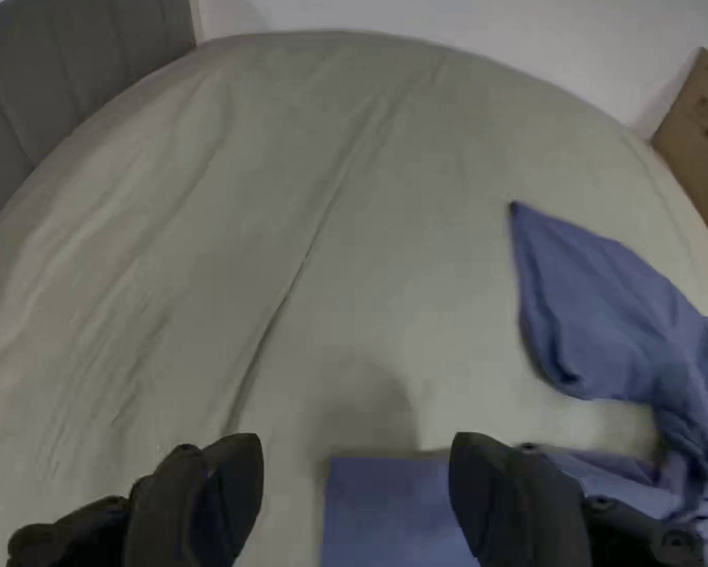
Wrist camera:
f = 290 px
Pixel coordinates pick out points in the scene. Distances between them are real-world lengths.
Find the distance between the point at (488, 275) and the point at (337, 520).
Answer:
approx 6.6in
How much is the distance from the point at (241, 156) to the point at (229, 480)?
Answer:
Straight line: 9.9in.
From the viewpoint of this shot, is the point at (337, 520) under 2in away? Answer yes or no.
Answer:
no
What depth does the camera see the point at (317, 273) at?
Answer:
Close to 6.9in.
